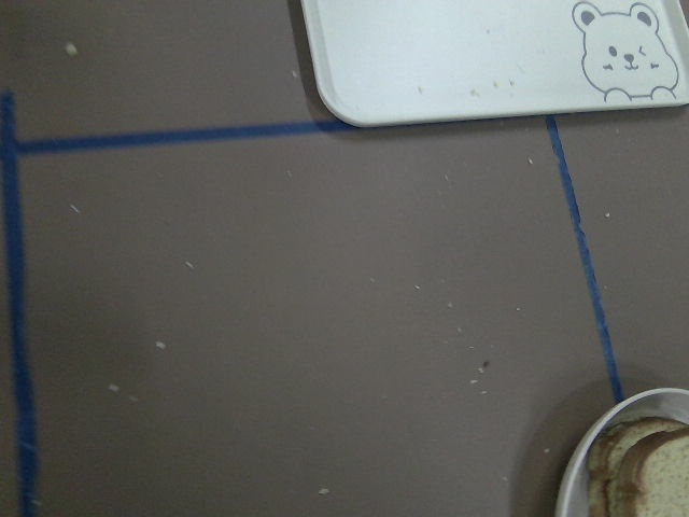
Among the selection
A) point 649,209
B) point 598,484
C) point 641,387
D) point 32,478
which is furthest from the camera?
point 649,209

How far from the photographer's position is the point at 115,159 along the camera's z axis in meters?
0.355

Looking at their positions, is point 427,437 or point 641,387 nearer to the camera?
point 427,437

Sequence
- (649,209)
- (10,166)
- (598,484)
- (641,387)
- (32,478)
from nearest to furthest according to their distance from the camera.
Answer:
(32,478) → (10,166) → (598,484) → (641,387) → (649,209)

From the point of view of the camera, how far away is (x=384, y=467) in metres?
0.356

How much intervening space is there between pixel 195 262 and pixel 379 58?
0.233 metres

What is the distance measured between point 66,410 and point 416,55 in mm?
384

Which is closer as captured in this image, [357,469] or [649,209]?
[357,469]

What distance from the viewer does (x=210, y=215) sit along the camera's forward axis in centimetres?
36.4

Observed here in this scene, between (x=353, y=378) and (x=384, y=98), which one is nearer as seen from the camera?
(x=353, y=378)

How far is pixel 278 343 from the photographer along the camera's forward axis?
1.169ft

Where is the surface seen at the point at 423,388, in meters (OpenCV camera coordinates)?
(0.059, 0.095, 0.377)

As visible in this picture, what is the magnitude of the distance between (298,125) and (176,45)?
0.112 m

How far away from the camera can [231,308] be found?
353mm

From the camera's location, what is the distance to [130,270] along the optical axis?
0.342 meters

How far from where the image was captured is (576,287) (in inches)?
17.04

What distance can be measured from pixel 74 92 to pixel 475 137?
31.8cm

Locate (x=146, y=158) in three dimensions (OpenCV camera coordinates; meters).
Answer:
(-0.143, -0.074, 0.361)

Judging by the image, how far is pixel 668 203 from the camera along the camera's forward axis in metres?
0.482

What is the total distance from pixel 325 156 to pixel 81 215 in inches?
7.14

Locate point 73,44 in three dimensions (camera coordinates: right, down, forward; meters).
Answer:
(-0.199, -0.159, 0.367)

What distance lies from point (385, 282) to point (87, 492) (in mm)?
242

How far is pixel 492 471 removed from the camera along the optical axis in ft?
1.236
